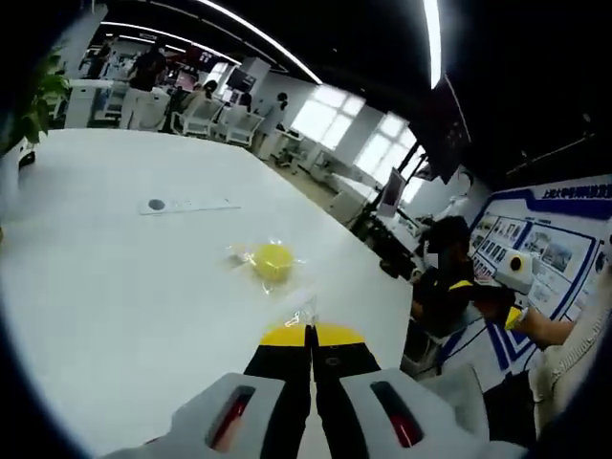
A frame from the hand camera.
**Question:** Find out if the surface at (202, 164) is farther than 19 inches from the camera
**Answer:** Yes.

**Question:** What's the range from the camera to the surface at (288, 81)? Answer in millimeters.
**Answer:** 5195 millimeters.

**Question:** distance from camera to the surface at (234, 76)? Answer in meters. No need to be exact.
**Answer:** 2.53 meters.

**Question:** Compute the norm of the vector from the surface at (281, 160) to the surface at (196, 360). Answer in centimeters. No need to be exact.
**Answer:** 474 centimeters.

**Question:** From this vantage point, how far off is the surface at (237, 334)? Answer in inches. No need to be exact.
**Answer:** 10 inches.

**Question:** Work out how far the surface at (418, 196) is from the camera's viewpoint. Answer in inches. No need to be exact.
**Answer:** 162 inches.

